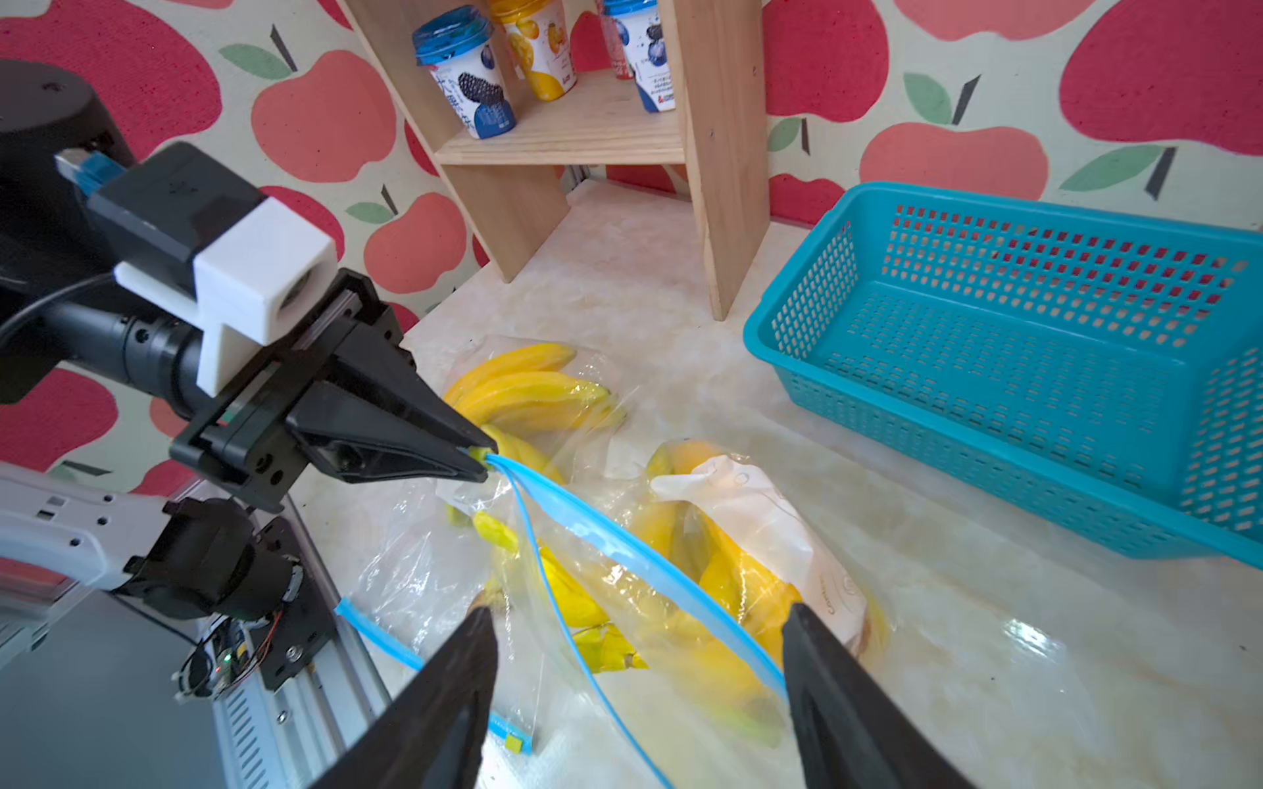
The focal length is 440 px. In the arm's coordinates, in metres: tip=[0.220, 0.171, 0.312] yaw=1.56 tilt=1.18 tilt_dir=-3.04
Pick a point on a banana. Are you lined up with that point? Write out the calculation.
Banana: at (550, 354)
Going straight down, the gripper lands at: (742, 741)
Gap right in the picture ~ -0.168 m
Gap up in the picture ~ 0.333 m
Picture right, in the arm's axes = (cos(yaw), sin(yaw)) = (cos(1.56), sin(1.56)) = (0.011, 1.000)
Picture up, in the arm's axes = (-sin(yaw), cos(yaw)) = (-1.000, 0.011)
Move = gap right * picture right + gap up * picture up = -0.168 * (0.011, 1.000) + 0.333 * (-1.000, 0.011) = (-0.335, -0.164) m
Goal = tip + move = (0.220, 0.171) + (-0.335, -0.164) = (-0.115, 0.007) m
Distance to move = sqrt((-0.335)**2 + (-0.164)**2) = 0.373 m
Lined up (within 0.02 m)? 0.373 >= 0.02, so no
